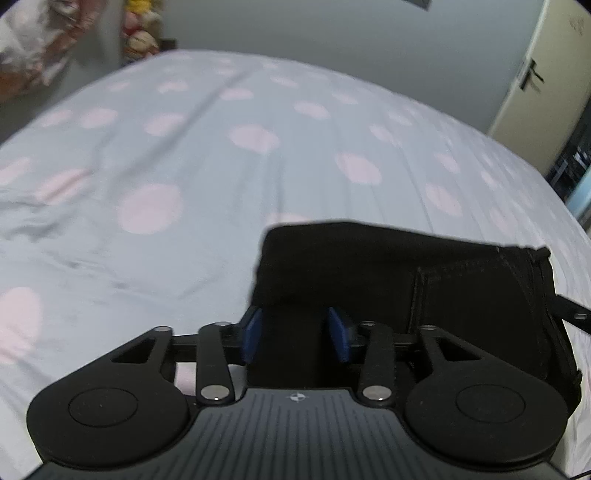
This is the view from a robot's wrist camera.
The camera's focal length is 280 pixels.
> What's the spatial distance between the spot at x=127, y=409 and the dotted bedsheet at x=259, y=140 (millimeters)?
I get 348 mm.
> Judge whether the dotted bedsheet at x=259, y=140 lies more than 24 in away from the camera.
Nope.
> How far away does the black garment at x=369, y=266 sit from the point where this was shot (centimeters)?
It's 17.5 cm away.
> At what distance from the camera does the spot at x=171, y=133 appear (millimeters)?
Estimated at 320 mm.
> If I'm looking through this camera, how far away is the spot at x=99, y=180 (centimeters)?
I'd estimate 24.0 cm.
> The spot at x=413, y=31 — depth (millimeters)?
Depth: 1125 mm.
